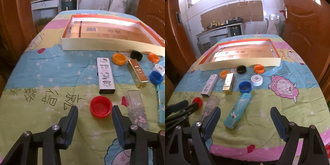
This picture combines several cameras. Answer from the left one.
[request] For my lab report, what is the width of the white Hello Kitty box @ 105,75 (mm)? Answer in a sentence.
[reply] The true width of the white Hello Kitty box @ 105,75 is 26 mm.
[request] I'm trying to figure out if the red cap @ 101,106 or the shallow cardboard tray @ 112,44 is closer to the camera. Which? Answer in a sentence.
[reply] Looking at the red cap @ 101,106 and the shallow cardboard tray @ 112,44, the camera sits closer to the red cap.
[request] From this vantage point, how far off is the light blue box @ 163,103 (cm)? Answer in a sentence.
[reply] Relative to the camera, the light blue box @ 163,103 sits at a depth of 14.0 cm.
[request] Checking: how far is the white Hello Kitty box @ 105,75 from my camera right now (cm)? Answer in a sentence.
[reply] The z-distance from the camera to the white Hello Kitty box @ 105,75 is 17.0 cm.
